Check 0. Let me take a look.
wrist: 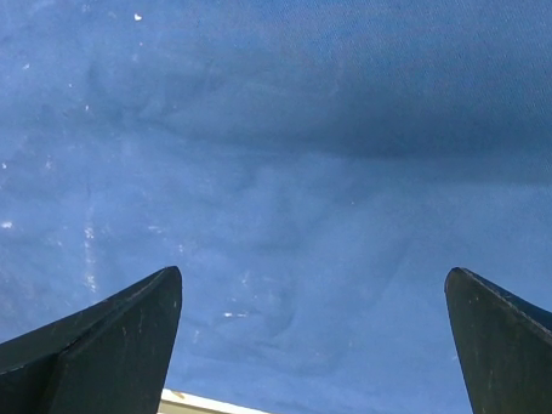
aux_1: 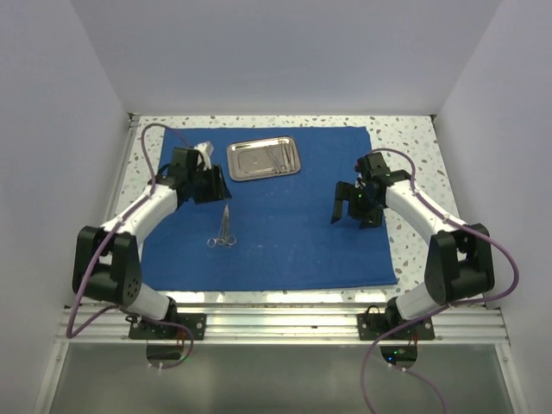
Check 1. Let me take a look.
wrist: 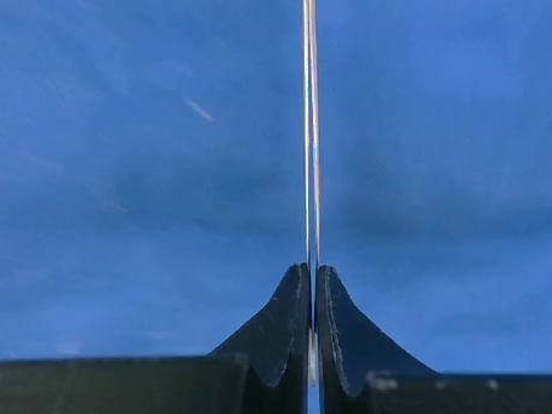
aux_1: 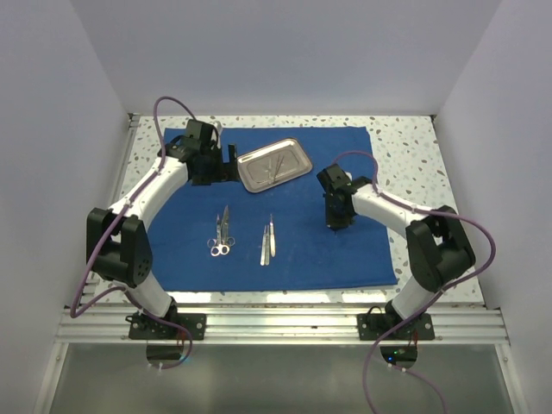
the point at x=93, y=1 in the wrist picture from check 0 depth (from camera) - 0.180 metres
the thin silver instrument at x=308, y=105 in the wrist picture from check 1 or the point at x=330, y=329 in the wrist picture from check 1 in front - The point at x=330, y=329 in the wrist picture from check 1
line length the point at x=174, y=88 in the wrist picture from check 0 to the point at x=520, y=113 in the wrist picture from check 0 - 0.124 metres
